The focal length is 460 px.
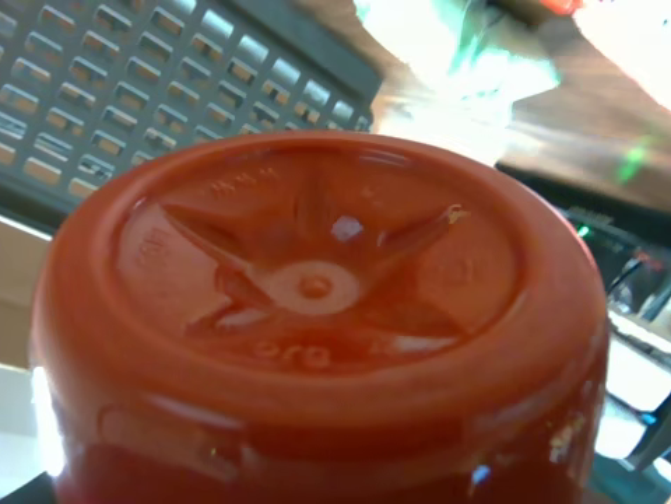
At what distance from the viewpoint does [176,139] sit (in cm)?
39.3

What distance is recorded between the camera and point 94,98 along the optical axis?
1.185ft

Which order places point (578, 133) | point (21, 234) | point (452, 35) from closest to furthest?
1. point (452, 35)
2. point (578, 133)
3. point (21, 234)

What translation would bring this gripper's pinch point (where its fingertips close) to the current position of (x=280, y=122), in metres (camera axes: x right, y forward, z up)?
(-0.047, 0.335, 0.158)

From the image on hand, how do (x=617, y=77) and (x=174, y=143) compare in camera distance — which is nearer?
(x=617, y=77)

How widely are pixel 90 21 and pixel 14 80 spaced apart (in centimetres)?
7.5

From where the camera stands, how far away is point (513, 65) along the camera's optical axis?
8.68 inches

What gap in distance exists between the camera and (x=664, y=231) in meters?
0.393

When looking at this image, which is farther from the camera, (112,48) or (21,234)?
(21,234)

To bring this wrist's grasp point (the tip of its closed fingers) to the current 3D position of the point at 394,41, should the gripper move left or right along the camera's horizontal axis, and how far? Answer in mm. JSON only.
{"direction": "right", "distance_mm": 40}

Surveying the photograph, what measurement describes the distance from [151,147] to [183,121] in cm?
3.7

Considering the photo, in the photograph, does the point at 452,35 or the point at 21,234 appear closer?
the point at 452,35

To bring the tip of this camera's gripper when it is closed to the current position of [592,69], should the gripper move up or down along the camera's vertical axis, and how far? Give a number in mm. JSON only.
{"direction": "up", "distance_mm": 129}

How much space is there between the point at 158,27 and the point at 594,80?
0.322m

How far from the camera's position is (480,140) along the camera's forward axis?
49.8cm

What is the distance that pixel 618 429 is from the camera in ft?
1.729

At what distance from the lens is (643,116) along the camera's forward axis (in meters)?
0.258

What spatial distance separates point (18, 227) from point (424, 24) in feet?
1.108

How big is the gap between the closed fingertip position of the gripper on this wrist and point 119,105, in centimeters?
36.2

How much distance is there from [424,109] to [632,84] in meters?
0.286

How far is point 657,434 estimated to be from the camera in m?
0.536

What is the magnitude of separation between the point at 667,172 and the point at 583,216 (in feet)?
0.477

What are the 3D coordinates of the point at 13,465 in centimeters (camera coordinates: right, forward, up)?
(-163.6, 219.4, -108.4)

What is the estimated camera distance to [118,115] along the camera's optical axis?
370 millimetres

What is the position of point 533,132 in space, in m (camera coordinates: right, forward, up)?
(0.161, 0.379, 0.098)

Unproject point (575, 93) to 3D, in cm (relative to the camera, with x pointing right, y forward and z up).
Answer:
(14.3, 27.7, 9.5)

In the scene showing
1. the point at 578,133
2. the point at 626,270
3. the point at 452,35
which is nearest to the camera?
the point at 452,35
